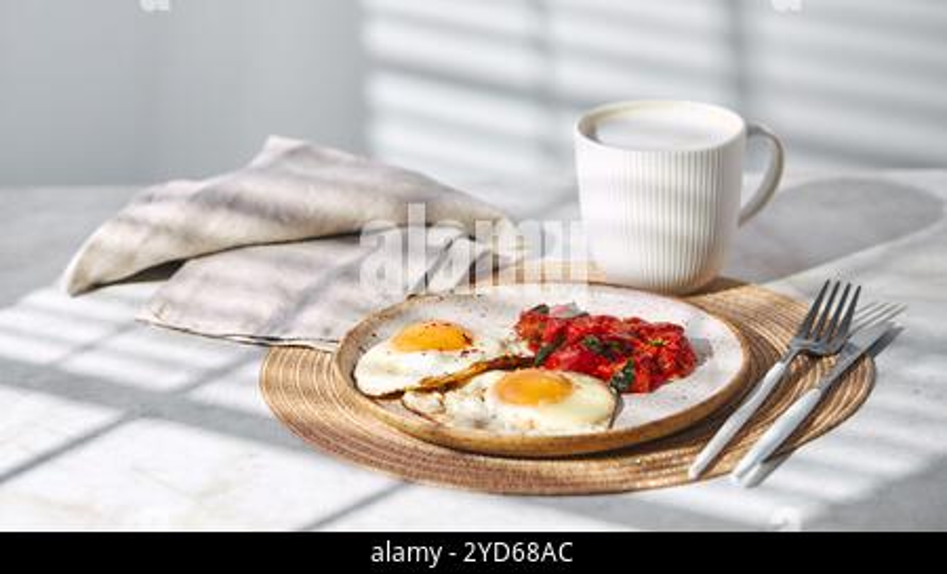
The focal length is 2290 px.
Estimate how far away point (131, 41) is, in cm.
194.5
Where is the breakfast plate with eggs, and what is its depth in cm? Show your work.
Position in the image: (541, 369)
Opposite edges: (339, 369), (743, 364)
Size in the image = sqrt((743 - 339)^2 + (369 - 364)^2) = 404 px
Physical size: about 24.2 cm
Distance = focal length * physical size / size in the image = 2290 * 24.2 / 404 = 137.2 cm
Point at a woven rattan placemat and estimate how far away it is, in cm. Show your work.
Position in the image: (607, 472)
Opposite edges: (287, 425), (868, 392)
Size in the image = sqrt((868 - 287)^2 + (425 - 392)^2) = 582 px
Physical size: about 34.2 cm
Distance = focal length * physical size / size in the image = 2290 * 34.2 / 582 = 134.6 cm
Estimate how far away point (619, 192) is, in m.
1.49
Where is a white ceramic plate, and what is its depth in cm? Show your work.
Position in the image: (594, 297)
Opposite edges: (337, 356), (741, 373)
Size in the image = sqrt((741 - 337)^2 + (373 - 356)^2) = 404 px
Physical size: about 24.8 cm
Distance = focal length * physical size / size in the image = 2290 * 24.8 / 404 = 140.6 cm
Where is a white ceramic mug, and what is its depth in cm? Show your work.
Position in the image: (666, 190)
Opposite edges: (621, 282), (708, 104)
Size in the image = sqrt((708 - 621)^2 + (282 - 104)^2) = 198 px
Physical size: about 13.0 cm
Distance = focal length * physical size / size in the image = 2290 * 13.0 / 198 = 150.4 cm
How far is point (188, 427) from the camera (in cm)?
137.0
